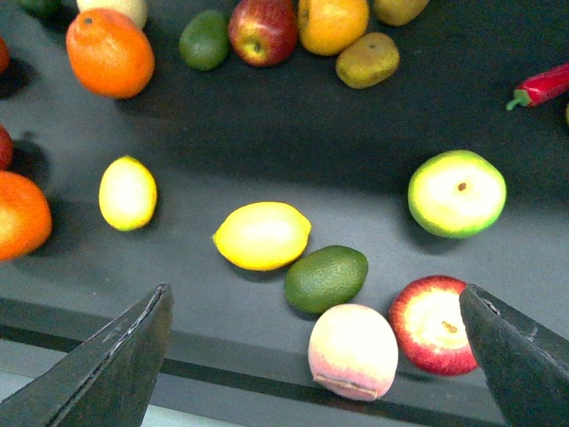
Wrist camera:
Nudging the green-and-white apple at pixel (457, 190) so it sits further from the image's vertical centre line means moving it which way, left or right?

right

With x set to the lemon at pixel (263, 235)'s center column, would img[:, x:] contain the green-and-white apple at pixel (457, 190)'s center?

yes

